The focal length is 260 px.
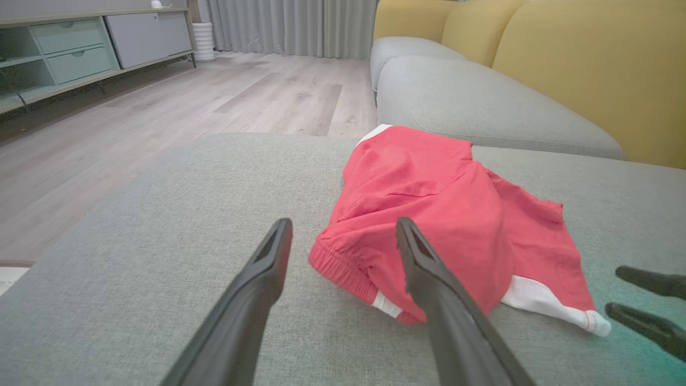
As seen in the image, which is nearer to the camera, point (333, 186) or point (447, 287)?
point (447, 287)

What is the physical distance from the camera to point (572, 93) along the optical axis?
84.7cm

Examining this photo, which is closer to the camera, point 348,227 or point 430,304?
point 430,304

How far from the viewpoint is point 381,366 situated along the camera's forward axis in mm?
171

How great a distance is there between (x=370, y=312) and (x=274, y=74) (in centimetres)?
270.1

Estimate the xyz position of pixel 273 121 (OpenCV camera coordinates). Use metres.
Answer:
(-0.402, -0.479, 1.507)

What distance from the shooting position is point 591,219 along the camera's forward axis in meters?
0.281

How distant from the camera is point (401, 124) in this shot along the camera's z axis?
736 millimetres

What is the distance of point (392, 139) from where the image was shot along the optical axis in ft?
1.277

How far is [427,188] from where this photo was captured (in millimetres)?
243

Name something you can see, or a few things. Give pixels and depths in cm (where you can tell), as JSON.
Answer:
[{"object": "yellow backrest", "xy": [589, 65], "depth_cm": 78.4}, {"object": "low cabinet", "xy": [80, 47], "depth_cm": 142.5}, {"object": "garment", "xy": [429, 193]}]

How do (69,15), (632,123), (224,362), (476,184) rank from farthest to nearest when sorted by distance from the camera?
(69,15) > (632,123) > (476,184) > (224,362)

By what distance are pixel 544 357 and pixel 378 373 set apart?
119 mm

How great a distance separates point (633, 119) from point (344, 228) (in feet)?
3.002

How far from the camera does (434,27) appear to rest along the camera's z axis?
2362 millimetres

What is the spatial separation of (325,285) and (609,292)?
0.242 metres

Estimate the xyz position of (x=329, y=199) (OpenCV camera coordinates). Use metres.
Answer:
(-0.015, -0.006, 0.296)

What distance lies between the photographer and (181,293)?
20.5cm
